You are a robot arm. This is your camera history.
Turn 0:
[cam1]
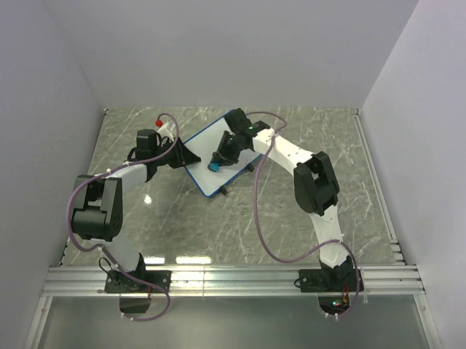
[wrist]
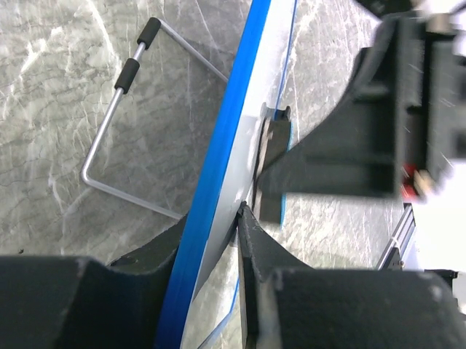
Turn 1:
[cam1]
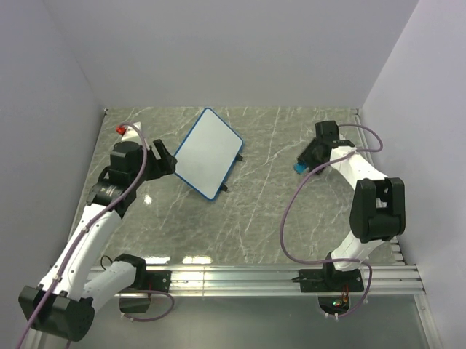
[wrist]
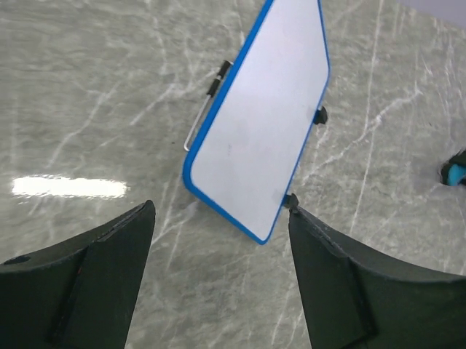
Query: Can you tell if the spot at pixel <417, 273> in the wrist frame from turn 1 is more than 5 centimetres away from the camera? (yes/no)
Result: yes
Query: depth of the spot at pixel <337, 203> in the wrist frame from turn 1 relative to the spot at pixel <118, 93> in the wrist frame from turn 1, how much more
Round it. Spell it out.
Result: ten centimetres
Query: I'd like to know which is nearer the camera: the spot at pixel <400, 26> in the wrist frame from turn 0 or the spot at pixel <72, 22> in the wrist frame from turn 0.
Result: the spot at pixel <400, 26> in the wrist frame from turn 0
